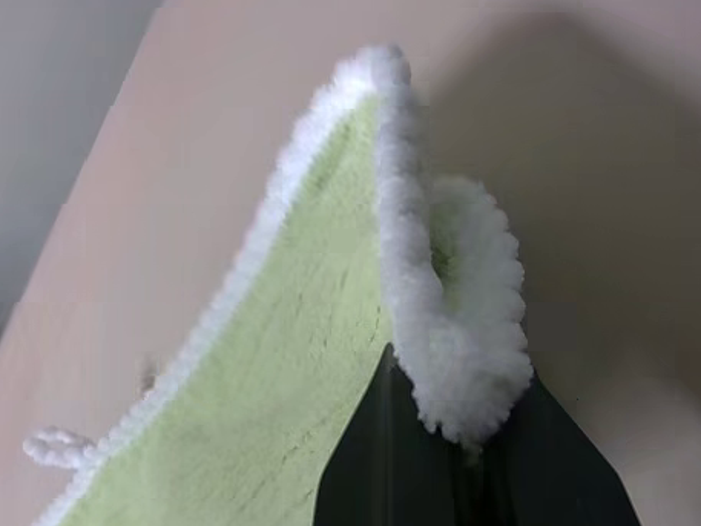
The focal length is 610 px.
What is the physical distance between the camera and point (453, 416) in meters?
0.06

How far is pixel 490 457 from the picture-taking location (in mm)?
64

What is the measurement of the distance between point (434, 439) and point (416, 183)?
3.9 cm

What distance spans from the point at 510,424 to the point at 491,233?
36 mm

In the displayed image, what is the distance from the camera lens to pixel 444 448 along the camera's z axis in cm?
6.3

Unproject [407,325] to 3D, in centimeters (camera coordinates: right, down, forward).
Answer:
(0.7, 0.8, 7.3)

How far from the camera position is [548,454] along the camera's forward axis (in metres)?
0.06

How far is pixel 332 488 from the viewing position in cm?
6.4

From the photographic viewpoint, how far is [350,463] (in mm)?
64

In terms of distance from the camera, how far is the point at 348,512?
6.0 cm

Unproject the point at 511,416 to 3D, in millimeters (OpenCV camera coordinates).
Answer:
(18, 17, 66)

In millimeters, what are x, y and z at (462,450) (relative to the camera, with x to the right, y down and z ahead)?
(12, 20, 64)

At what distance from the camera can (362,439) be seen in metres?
0.07

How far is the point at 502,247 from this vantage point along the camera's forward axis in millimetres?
89
